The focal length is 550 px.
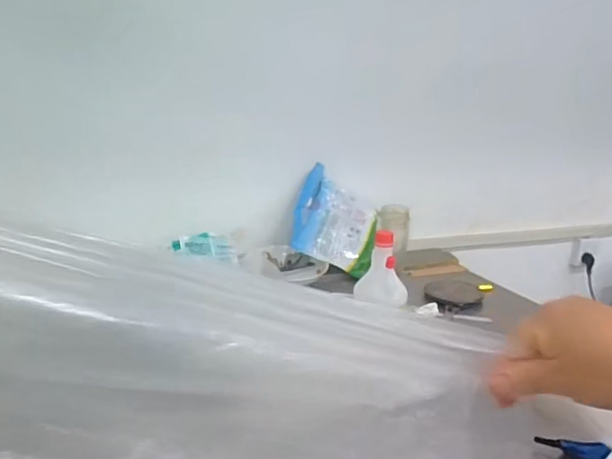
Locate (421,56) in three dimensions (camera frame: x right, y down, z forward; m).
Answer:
(0.383, -0.574, 1.809)

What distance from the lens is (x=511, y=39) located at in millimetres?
1684

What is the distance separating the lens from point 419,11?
5.665 ft

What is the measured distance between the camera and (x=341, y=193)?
1324mm

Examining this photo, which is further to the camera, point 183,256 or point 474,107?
point 474,107

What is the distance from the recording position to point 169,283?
12.07 inches

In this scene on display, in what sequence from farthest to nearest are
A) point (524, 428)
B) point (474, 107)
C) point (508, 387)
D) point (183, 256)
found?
point (474, 107) > point (183, 256) > point (524, 428) > point (508, 387)

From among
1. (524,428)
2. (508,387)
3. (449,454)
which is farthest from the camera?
(524,428)

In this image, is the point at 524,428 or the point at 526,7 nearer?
the point at 524,428

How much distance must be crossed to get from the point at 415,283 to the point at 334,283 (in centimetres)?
18.8

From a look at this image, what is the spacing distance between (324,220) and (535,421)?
0.664 metres

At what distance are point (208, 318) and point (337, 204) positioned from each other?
999 mm

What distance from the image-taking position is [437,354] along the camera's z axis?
1.142ft

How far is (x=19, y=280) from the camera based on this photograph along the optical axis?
28.4 cm

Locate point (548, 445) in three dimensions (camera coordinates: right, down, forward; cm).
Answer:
(31.3, 27.9, 70.5)

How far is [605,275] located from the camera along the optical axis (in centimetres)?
182.6

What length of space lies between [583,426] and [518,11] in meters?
1.353

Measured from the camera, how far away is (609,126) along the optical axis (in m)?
1.852

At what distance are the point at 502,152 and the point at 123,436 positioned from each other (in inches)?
72.03

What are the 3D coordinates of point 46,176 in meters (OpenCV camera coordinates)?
(-0.607, -0.123, 1.276)

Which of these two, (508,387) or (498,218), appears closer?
(508,387)

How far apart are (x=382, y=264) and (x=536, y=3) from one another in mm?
1169

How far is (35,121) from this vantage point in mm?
1265
